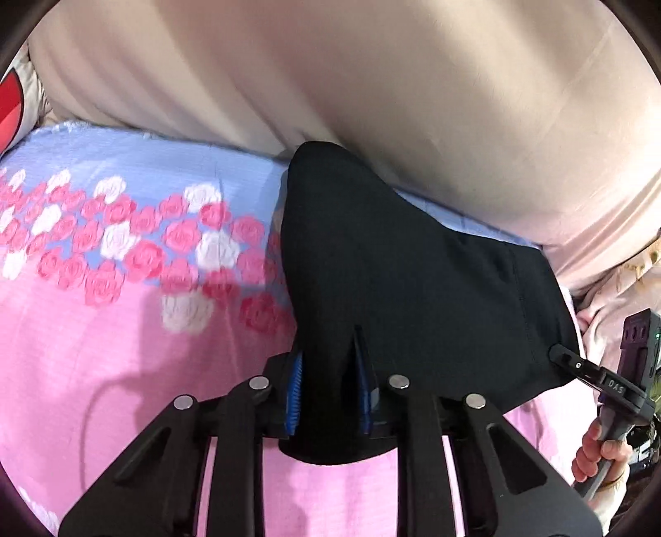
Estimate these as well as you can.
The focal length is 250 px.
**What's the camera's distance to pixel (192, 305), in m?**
0.161 m.

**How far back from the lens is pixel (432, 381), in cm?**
15.2 cm.

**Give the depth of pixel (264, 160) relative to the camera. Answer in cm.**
27.7 cm.

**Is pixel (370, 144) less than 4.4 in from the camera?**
Nope.

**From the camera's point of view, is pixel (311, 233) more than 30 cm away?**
Nope.

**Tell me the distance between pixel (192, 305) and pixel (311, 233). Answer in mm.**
98 mm.

